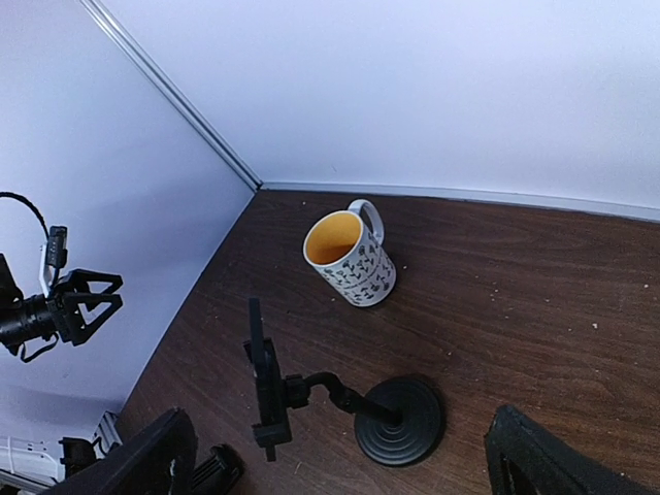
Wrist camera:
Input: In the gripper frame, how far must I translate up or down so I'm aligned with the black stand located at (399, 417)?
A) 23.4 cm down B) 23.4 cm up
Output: A)
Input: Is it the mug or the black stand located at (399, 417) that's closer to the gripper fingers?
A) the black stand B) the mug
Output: A)
